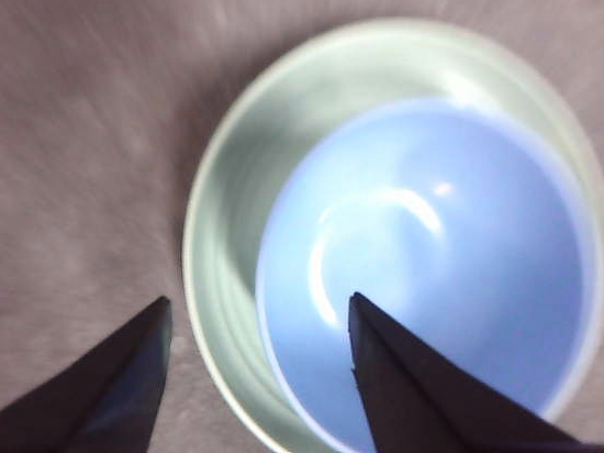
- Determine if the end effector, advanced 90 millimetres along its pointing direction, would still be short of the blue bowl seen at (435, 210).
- Yes
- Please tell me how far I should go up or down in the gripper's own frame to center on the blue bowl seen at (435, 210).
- Down 25 millimetres
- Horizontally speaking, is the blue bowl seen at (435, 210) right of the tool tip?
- Yes
